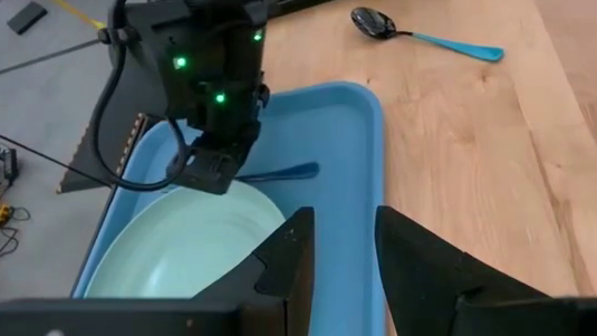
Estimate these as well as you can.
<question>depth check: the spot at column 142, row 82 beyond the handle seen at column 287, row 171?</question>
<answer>No</answer>
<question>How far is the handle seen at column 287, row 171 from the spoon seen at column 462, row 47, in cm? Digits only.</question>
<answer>24.8</answer>
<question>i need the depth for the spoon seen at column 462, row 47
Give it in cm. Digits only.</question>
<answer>40.7</answer>
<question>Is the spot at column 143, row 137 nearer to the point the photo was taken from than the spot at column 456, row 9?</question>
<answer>No</answer>
